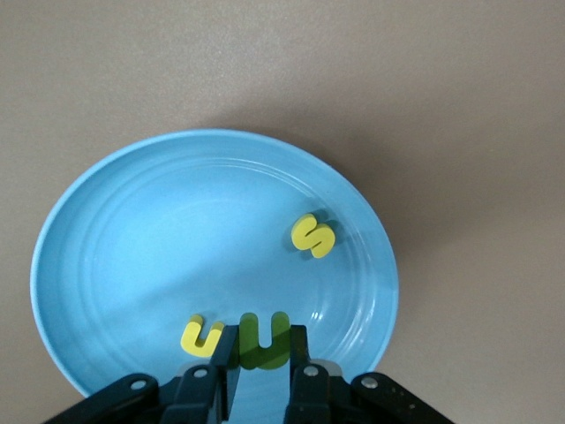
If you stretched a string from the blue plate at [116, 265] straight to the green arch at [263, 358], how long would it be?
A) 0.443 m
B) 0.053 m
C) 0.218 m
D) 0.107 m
D
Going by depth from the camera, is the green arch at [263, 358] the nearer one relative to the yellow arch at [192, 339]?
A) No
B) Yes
B
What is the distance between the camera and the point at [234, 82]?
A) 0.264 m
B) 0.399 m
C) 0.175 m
C
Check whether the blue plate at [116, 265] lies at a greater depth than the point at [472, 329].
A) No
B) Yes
A
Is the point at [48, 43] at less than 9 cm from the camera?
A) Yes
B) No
B
